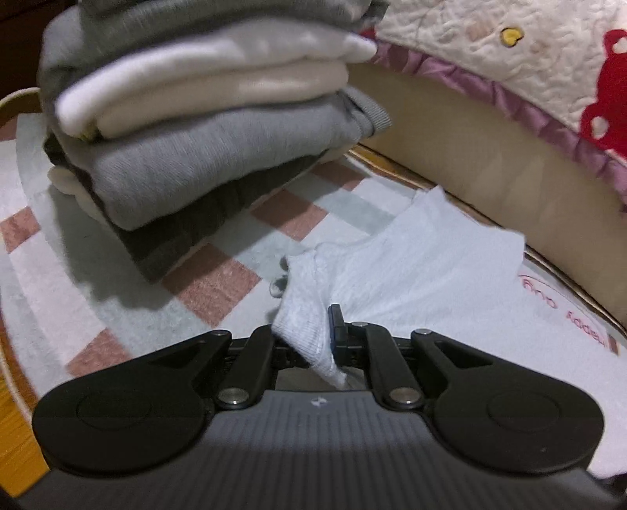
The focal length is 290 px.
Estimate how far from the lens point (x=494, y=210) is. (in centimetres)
Roughly 45.5 cm
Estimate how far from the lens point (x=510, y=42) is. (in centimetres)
Roughly 28.7 cm
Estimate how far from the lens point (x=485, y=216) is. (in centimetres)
Roughly 47.4 cm
